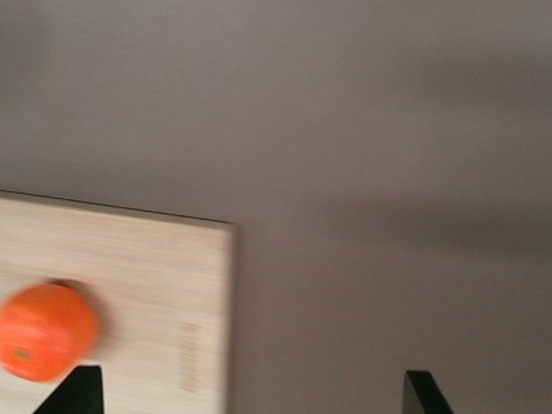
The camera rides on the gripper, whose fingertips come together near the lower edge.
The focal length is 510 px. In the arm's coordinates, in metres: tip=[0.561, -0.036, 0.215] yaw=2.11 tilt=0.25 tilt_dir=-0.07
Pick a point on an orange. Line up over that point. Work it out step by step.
Orange: pixel (42, 327)
Where the gripper would land: (315, 203)
Error right in the picture ≈ -0.192 m
Error up in the picture ≈ -0.080 m
Picture right, in the arm's axes = (cos(yaw), sin(yaw)) = (cos(2.11), sin(2.11)) = (-0.513, 0.858)
Picture up, in the arm's axes = (-sin(yaw), cos(yaw)) = (-0.858, -0.513)
Move = error right * picture right + error up * picture up = -0.192 * (-0.513, 0.858) + (-0.080) * (-0.858, -0.513) = (0.167, -0.124) m
New position = tip + move = (0.561, -0.036) + (0.167, -0.124) = (0.728, -0.160) m
Distance to move = sqrt(0.167^2 + (-0.124)^2) = 0.208 m
Lined up before the move (within 0.02 m)? 0.208 >= 0.02, so no
